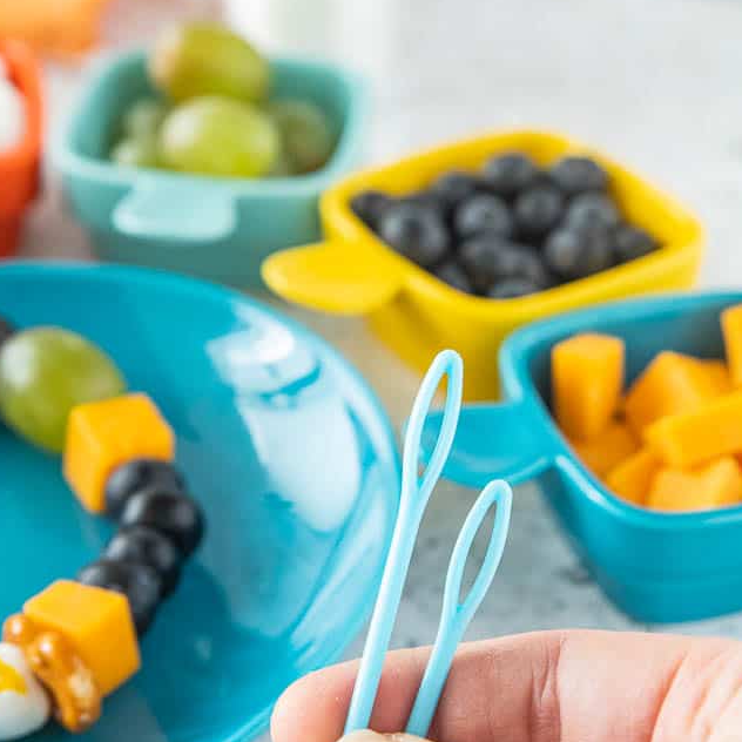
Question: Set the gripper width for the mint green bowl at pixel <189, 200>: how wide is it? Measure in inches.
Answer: 3.1 inches.

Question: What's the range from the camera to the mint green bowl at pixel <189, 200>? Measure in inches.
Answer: 20.6 inches.

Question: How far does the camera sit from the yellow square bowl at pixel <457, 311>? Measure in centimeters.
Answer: 48.0 centimeters.

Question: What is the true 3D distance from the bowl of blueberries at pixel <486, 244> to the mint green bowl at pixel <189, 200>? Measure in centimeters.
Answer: 8.0 centimeters.

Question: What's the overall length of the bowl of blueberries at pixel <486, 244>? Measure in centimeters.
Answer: 10.8 centimeters.

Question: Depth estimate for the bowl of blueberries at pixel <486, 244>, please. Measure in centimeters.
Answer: 50.1 centimeters.

